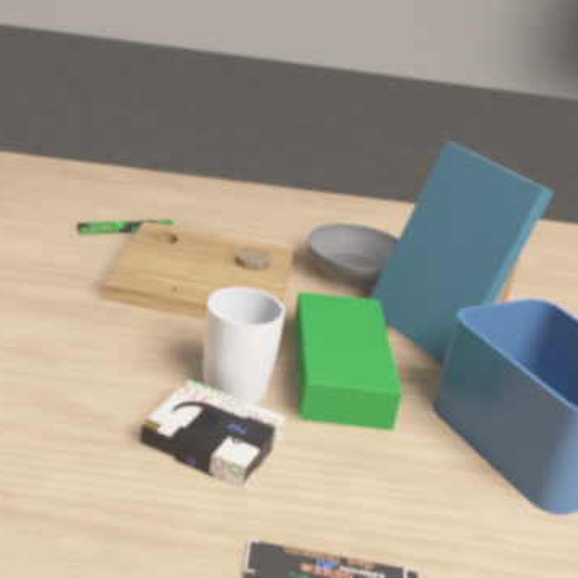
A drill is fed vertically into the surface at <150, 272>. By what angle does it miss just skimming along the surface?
About 90 degrees.
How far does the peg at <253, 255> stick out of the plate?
About 0.7 cm.
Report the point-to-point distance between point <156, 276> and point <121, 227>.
About 10.2 cm.
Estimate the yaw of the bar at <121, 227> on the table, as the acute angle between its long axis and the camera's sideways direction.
About 23 degrees.
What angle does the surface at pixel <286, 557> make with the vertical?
About 90 degrees.
